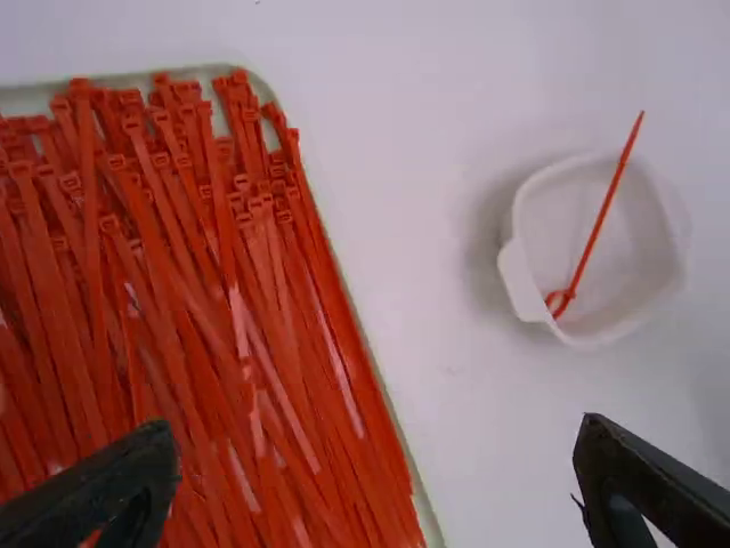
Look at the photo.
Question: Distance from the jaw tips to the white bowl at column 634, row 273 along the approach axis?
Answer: roughly 311 millimeters

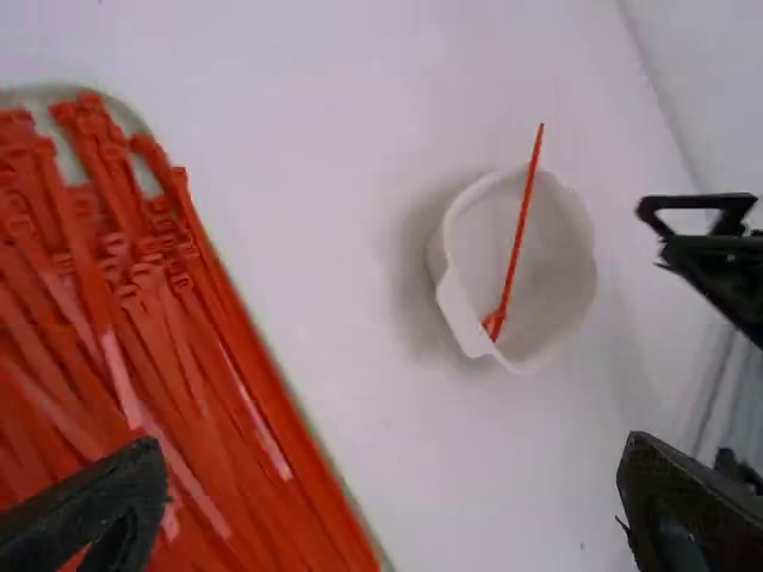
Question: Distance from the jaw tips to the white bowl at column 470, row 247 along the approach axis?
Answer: roughly 293 millimeters

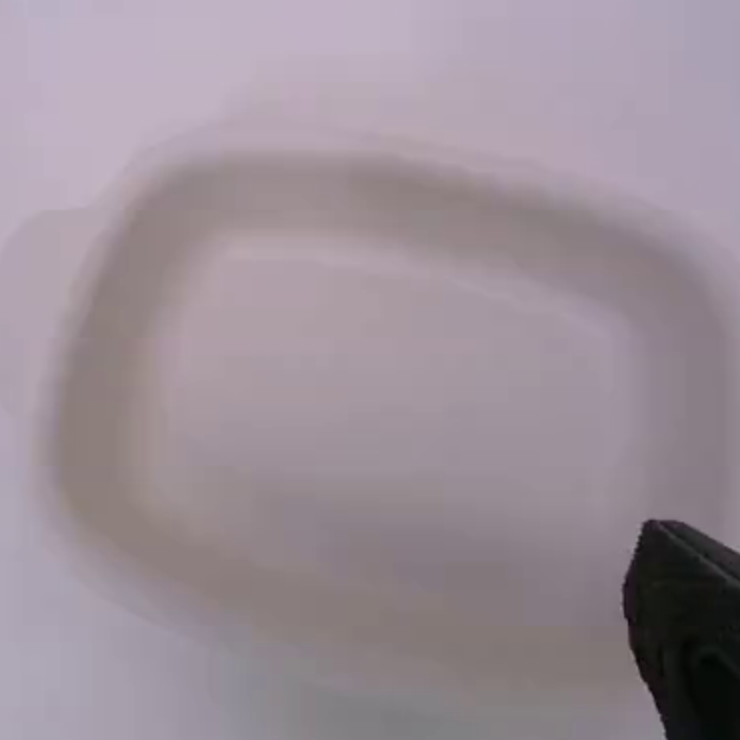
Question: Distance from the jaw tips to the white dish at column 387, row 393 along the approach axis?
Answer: roughly 137 millimeters

